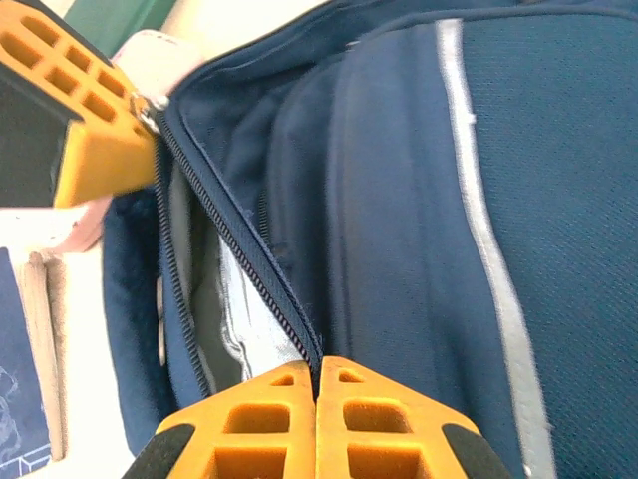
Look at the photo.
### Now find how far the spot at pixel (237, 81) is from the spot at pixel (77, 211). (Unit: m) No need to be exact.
0.14

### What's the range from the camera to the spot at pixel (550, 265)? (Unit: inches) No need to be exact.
5

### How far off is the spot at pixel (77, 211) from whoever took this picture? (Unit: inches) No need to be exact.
9

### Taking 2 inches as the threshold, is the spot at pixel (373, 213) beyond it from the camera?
Yes

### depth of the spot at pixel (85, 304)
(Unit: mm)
237

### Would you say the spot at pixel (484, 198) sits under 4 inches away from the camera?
No

